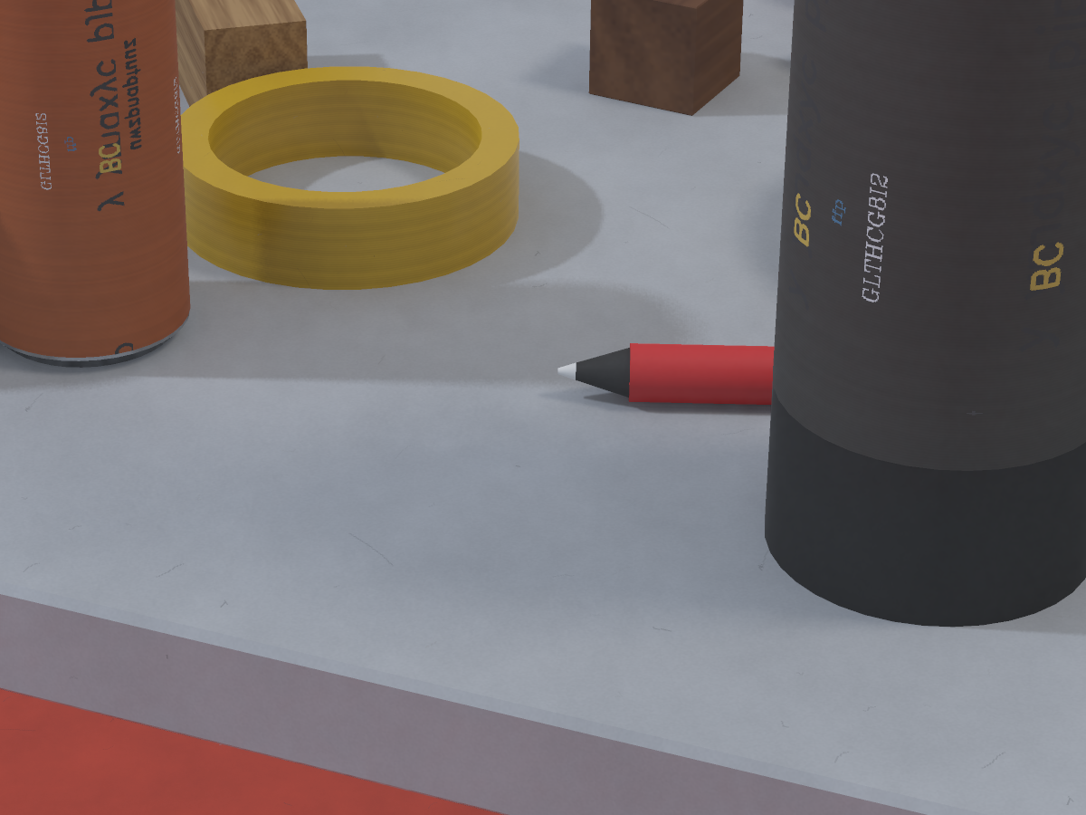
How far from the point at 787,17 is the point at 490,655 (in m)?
0.383

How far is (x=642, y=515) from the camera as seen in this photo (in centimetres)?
69.6

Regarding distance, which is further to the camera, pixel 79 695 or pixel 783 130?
pixel 783 130

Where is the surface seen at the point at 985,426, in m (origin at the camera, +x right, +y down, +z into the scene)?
(0.094, 0.004, 0.631)

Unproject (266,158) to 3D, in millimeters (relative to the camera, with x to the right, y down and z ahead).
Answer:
(-80, -72, 860)

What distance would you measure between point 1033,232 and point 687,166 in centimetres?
26.5

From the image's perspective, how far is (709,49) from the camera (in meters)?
0.898

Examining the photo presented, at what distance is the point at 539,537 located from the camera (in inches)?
27.03

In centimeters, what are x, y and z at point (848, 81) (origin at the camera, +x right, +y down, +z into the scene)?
(6.2, -6.7, 60.6)

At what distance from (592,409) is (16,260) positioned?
0.486ft

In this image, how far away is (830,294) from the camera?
631 millimetres

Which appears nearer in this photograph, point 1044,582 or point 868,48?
point 868,48

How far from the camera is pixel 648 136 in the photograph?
885mm

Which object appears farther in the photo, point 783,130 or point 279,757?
point 783,130

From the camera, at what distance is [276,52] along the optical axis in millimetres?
864

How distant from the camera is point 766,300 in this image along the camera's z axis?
793 mm

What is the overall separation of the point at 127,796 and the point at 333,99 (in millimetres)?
1099

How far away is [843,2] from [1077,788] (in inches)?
6.55

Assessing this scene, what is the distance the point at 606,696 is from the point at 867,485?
2.89 inches

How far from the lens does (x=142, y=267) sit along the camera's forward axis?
29.31 inches

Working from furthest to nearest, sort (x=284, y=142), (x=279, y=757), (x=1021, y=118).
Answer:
(x=284, y=142), (x=279, y=757), (x=1021, y=118)

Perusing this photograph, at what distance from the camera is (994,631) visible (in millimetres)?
655

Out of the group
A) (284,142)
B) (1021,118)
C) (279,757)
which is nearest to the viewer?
(1021,118)
